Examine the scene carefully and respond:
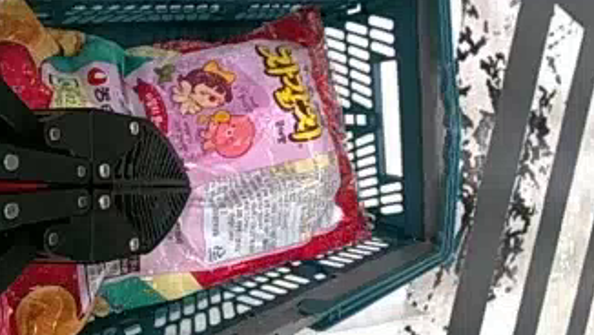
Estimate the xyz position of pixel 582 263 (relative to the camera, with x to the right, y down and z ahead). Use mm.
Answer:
(2110, 708, 2820)

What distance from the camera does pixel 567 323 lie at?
2.848 m

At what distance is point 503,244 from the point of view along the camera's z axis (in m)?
2.129

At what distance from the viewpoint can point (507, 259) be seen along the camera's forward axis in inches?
85.83

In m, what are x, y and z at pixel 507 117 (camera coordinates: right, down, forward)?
(1.059, -0.252, 1.969)

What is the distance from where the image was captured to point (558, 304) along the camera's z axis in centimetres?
269.2

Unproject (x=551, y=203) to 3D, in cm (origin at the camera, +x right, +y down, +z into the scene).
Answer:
(157.3, 22.0, 238.5)

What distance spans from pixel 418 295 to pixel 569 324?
1.971 meters

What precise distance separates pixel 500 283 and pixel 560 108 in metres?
1.080

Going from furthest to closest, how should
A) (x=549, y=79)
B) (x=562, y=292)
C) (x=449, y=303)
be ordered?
(x=562, y=292)
(x=549, y=79)
(x=449, y=303)

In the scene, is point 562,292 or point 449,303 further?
point 562,292

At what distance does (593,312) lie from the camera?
3112 mm

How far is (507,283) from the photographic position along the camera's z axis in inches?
87.39

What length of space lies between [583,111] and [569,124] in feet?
0.633

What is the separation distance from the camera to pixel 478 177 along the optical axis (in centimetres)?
190.3

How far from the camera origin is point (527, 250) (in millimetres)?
2306

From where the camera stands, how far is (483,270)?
205.6 cm

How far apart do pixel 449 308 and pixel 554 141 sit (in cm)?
121.2

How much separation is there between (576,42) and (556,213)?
1038mm

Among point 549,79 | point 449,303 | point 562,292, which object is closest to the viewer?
point 449,303

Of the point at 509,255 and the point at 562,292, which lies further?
the point at 562,292

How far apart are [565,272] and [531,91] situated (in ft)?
4.738
